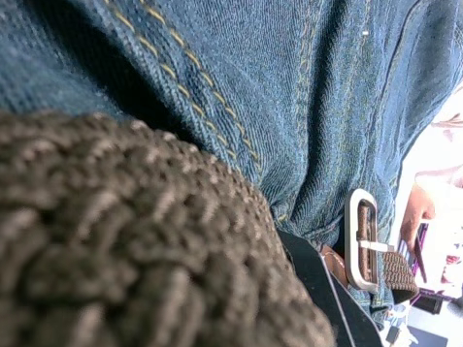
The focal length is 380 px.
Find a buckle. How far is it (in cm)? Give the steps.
Position in the image: (361, 263)
Edge pixels: (369, 193), (369, 292)
Size in the image = 292 - 193 = 99 px
Actual size: about 3.8 cm
Depth = focal length * actual size / size in the image = 380 * 3.8 / 99 = 14.6 cm
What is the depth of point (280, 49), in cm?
9.8
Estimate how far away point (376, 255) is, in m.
0.145
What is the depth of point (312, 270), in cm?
7.3
